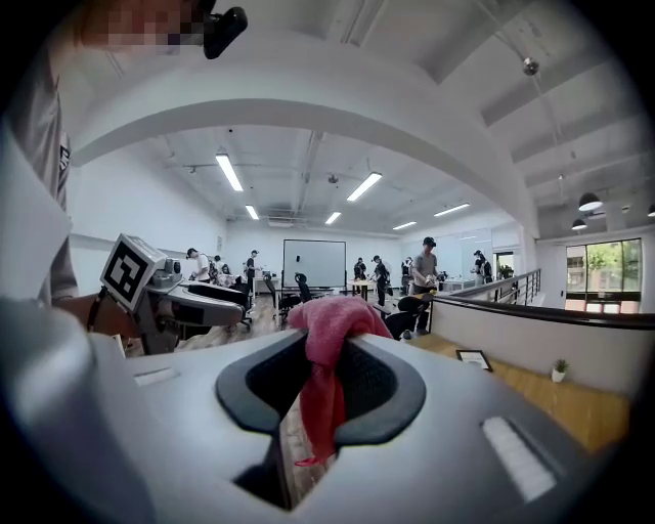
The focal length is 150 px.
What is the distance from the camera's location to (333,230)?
5847mm

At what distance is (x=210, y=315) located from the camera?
14.7cm

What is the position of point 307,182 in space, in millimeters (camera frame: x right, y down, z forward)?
(-551, -2049, 4013)

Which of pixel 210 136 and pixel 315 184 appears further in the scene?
pixel 315 184

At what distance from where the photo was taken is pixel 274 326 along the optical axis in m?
2.973

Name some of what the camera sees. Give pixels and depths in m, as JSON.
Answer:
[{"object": "pink cloth", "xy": [325, 319], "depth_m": 0.095}]

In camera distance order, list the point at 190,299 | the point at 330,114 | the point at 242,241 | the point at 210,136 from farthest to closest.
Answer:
1. the point at 242,241
2. the point at 210,136
3. the point at 330,114
4. the point at 190,299

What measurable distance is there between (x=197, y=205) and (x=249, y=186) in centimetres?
160.9

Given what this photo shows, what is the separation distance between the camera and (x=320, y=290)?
3.131 m

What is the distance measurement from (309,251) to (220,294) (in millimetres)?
2760

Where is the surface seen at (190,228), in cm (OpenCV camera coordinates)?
(-371.2, -76.3, 336.4)

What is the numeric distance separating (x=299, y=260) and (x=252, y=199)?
3359 millimetres

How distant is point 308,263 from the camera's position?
2945mm

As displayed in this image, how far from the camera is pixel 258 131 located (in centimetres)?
214.8

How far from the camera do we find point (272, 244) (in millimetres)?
5587

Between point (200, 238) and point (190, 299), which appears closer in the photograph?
point (190, 299)

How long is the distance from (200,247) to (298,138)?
4105 millimetres

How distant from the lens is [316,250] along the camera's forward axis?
300.1cm
